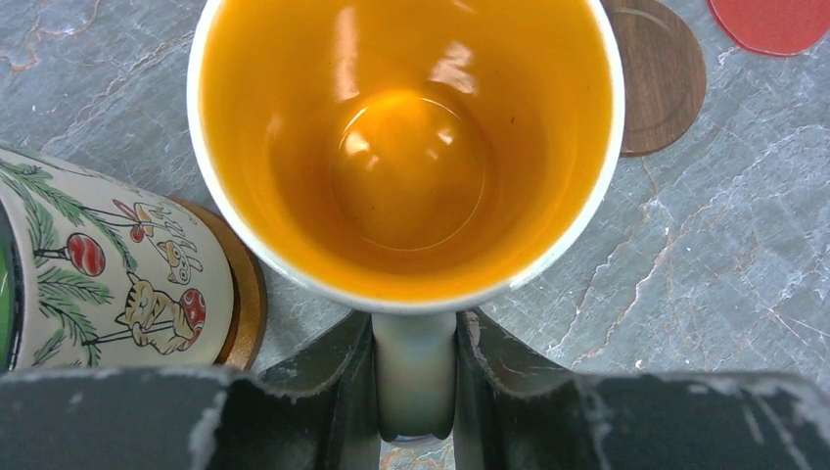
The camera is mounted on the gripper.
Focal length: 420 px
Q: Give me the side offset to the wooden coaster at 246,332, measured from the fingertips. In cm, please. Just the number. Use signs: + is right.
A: -7.8
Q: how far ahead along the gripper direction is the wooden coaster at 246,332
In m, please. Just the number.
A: 0.009
